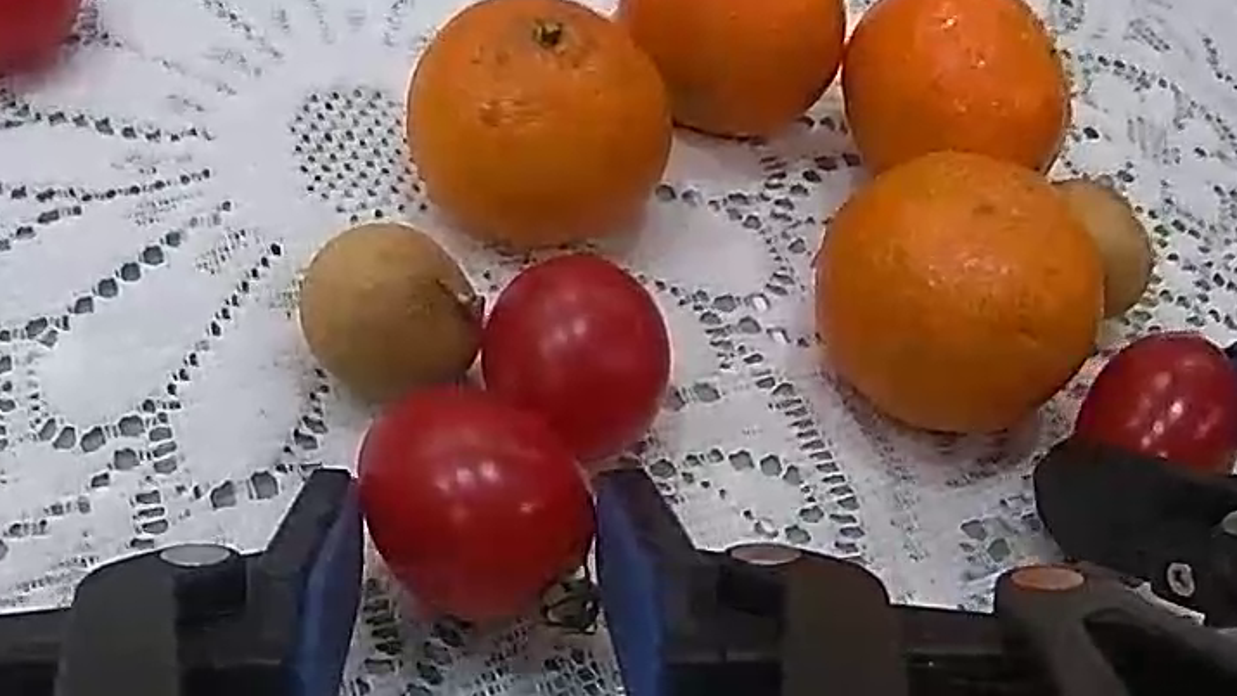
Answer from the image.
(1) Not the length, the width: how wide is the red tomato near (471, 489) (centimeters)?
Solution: 3.1 cm
